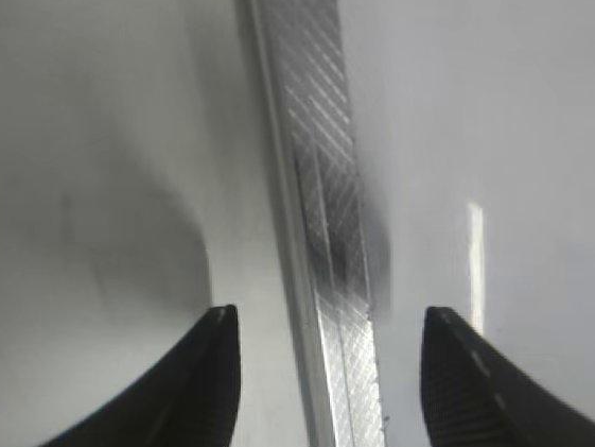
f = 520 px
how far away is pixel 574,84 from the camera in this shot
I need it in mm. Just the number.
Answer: 141
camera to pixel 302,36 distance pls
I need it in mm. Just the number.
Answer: 110
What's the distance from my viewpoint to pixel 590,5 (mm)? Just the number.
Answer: 136
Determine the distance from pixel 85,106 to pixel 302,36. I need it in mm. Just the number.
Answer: 46
